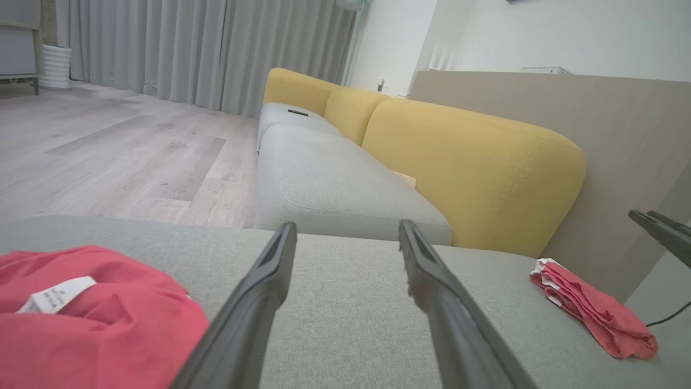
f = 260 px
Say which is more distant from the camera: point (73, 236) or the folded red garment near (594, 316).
The folded red garment near (594, 316).

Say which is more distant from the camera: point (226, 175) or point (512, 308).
Point (226, 175).

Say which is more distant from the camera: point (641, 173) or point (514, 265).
Point (641, 173).

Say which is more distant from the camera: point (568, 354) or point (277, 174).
Point (277, 174).

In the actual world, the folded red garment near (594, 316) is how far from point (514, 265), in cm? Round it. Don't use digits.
Eighteen centimetres.

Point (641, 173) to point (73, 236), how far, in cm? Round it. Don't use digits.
One hundred twenty centimetres.

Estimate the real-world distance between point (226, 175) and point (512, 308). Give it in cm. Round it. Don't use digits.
One hundred forty-nine centimetres.

